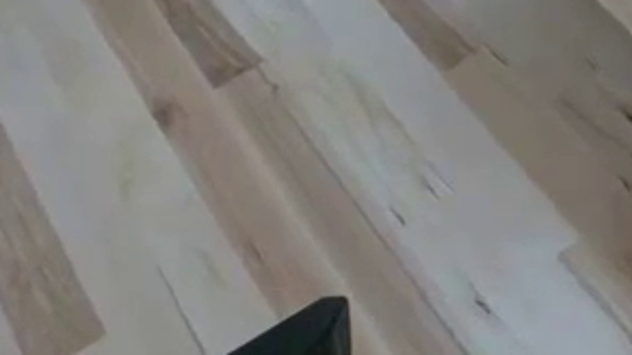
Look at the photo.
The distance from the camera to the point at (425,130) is 45.6 centimetres.
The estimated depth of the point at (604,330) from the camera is 37.1 centimetres.
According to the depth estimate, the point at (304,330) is 9.3 centimetres from the camera.
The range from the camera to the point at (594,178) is 41.4 centimetres.
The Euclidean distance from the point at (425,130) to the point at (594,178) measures 11.3 centimetres.
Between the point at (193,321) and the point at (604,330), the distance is 24.0 centimetres.
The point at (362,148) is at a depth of 46.2 centimetres.
